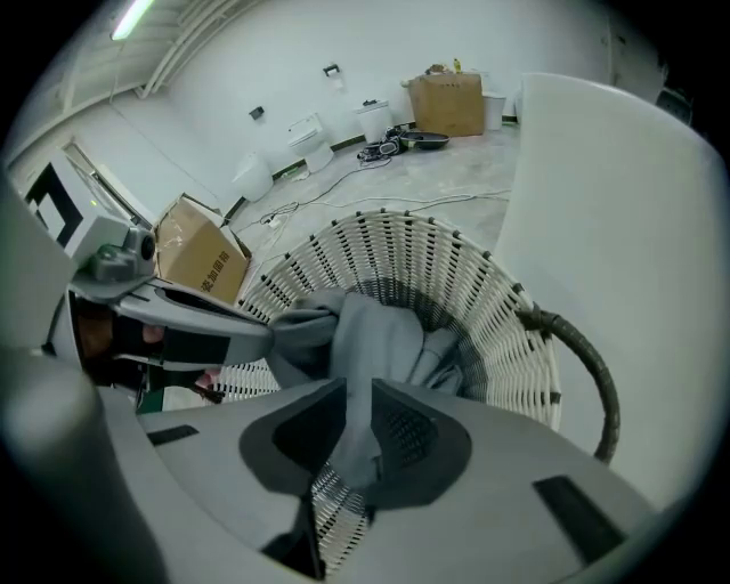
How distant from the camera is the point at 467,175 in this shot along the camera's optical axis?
846 millimetres

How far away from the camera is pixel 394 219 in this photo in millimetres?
229

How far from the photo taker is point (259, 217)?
1.63 meters

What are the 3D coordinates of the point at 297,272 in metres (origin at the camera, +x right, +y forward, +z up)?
(-0.097, 0.251, 0.036)

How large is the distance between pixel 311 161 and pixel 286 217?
982 mm

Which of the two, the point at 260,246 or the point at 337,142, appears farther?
the point at 337,142

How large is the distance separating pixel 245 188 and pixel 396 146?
200.8 cm

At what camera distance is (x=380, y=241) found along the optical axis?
0.861 ft

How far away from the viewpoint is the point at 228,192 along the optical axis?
85.79 inches

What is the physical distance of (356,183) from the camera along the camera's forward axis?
3.953ft

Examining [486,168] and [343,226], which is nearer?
[343,226]

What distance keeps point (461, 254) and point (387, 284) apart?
15.8cm

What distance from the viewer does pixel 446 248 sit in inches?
7.65

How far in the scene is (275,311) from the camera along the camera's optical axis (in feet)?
0.81

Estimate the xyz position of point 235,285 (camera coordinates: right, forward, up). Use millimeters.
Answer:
(-823, 985, 65)

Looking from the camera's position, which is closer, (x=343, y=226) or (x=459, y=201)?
(x=343, y=226)

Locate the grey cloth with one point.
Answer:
[382, 332]

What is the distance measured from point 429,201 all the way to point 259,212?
1.84m
